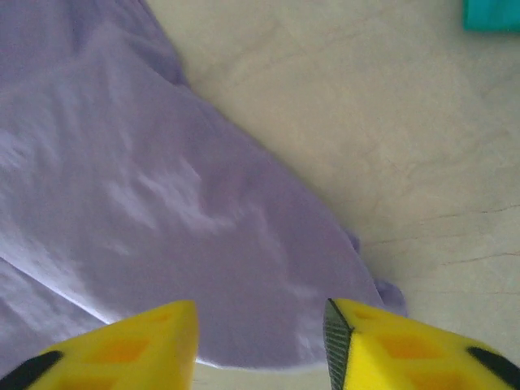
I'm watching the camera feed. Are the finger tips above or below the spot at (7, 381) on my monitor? above
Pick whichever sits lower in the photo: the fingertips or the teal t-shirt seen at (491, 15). the fingertips
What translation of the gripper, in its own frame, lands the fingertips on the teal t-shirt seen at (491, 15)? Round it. 11 cm right, 8 cm up and 10 cm forward
